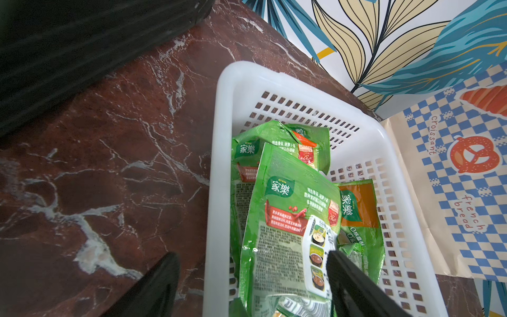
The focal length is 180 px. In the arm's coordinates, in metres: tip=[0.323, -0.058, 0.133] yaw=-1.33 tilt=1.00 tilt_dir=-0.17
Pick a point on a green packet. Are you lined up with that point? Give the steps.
Green packet: at (294, 214)
Going straight down, the gripper lands at: (194, 250)
Offset right in the image ≈ 0.068 m
Offset up in the image ≈ 0.030 m
Image right, in the arm's axes = (cos(yaw), sin(yaw)) = (cos(-1.33), sin(-1.33)) = (0.238, -0.971)
Image up, in the arm's axes = (-sin(yaw), cos(yaw)) = (0.971, 0.238)
Move = offset right · image right + offset up · image up = 0.068 · (0.238, -0.971) + 0.030 · (0.971, 0.238) = (0.045, -0.059) m
New position = tip + move = (0.323, -0.058) + (0.045, -0.059) = (0.368, -0.117) m
Distance to move = √(0.045² + (-0.059)²) = 0.074 m
Lined up (within 0.02 m)? 0.074 ≥ 0.02, so no
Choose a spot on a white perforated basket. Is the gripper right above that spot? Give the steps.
White perforated basket: at (259, 95)
Going straight down, the gripper lands at: (194, 250)
Offset right in the image ≈ 0.024 m
Offset up in the image ≈ 0.135 m
Image right, in the arm's axes = (cos(yaw), sin(yaw)) = (cos(-1.33), sin(-1.33)) = (0.238, -0.971)
Image up, in the arm's axes = (-sin(yaw), cos(yaw)) = (0.971, 0.238)
Move = offset right · image right + offset up · image up = 0.024 · (0.238, -0.971) + 0.135 · (0.971, 0.238) = (0.137, 0.009) m
New position = tip + move = (0.323, -0.058) + (0.137, 0.009) = (0.460, -0.049) m
Distance to move = √(0.137² + 0.009²) = 0.137 m
Lined up (within 0.02 m)? 0.137 ≥ 0.02, so no
